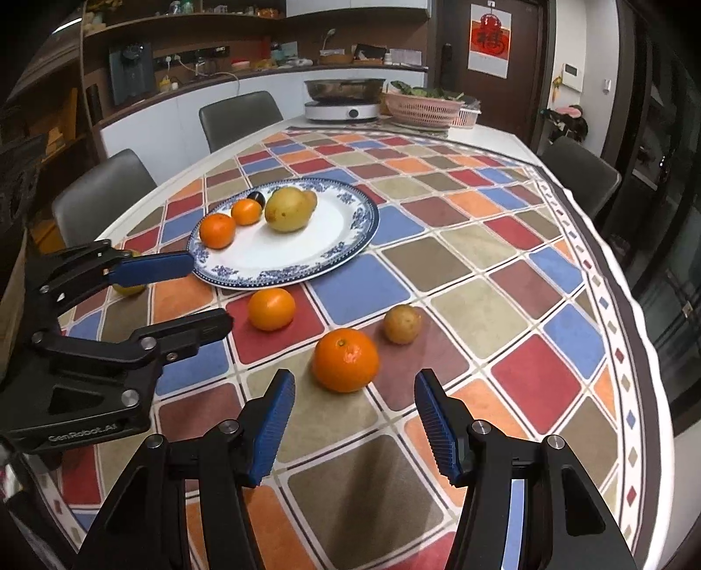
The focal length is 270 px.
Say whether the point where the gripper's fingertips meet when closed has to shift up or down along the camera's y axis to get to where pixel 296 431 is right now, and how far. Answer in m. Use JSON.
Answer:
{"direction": "down", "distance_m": 0.041}

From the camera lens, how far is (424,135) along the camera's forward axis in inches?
23.62

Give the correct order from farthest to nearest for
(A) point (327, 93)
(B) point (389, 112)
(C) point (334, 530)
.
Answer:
1. (B) point (389, 112)
2. (A) point (327, 93)
3. (C) point (334, 530)

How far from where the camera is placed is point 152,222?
0.329 m

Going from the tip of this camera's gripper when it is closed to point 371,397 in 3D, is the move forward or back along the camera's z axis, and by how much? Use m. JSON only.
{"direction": "forward", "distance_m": 0.033}

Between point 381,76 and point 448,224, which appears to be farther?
point 381,76

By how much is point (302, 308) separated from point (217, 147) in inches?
32.93

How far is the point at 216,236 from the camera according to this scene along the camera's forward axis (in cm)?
24.4

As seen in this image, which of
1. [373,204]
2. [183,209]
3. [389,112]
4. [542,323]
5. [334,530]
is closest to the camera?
[334,530]

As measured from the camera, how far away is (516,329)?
19.4 cm

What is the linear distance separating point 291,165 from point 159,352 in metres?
0.433

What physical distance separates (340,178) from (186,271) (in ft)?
0.963

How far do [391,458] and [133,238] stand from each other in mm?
436

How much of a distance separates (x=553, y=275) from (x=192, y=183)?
1.951 ft

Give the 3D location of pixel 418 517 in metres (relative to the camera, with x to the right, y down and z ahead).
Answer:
(0.035, 0.118, 0.111)

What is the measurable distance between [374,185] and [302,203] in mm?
149

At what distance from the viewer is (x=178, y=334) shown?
4.06 inches

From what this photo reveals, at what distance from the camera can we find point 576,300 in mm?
216

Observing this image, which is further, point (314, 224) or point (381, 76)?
point (381, 76)

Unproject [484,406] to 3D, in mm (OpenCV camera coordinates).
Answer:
(85, 68, 154)

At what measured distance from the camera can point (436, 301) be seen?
21.5cm

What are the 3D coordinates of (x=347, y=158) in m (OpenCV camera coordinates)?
(-0.013, -0.265, 0.447)

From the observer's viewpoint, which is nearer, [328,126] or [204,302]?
[204,302]

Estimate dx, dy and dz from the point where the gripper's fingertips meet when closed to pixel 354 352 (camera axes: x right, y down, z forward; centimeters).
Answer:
(-0.1, -0.9, 1.8)

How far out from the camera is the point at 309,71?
140.2 cm

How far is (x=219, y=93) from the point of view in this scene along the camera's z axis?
2.954 ft

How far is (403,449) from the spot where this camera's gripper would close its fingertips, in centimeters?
5.7
